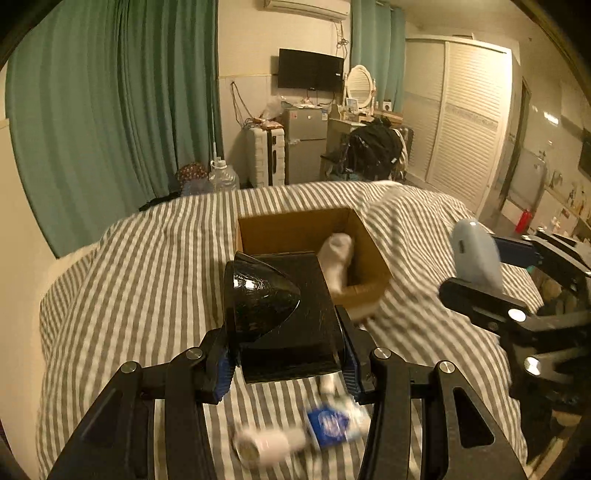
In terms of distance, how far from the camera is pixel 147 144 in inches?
65.82

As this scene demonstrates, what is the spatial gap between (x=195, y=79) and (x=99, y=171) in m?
1.273

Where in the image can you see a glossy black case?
(281, 314)

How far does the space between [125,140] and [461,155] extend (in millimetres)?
3333

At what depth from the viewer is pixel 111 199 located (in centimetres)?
112.5

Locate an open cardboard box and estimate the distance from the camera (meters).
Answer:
(296, 227), 0.429 meters

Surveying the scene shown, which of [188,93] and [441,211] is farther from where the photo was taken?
[188,93]

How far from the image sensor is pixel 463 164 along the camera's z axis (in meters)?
1.759

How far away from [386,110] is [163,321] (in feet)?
9.716

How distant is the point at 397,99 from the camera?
7.124ft

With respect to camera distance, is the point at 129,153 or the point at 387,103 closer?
the point at 129,153

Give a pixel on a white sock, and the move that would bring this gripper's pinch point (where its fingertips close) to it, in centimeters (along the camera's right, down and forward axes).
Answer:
(338, 258), offset (8.9, -2.6, 25.5)

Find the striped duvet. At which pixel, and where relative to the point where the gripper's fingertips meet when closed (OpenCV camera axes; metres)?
(129, 295), offset (-0.240, 0.030, 0.153)

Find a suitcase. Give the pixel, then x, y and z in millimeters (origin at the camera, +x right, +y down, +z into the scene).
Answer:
(264, 155), at (-187, -826, 1788)

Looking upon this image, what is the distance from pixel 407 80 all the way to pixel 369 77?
67.5 centimetres

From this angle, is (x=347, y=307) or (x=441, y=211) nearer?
(x=347, y=307)

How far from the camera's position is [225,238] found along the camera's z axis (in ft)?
1.553

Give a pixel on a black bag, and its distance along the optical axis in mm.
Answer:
(373, 147), 1301 mm

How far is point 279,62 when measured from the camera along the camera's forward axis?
5.191ft

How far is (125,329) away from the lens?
0.798 feet

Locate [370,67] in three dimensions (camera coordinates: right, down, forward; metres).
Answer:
(0.960, -2.135, 1.831)

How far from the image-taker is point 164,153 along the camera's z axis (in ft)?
6.044

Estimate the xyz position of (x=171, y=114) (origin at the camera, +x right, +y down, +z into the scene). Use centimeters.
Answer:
(-109.5, -131.9, 166.5)
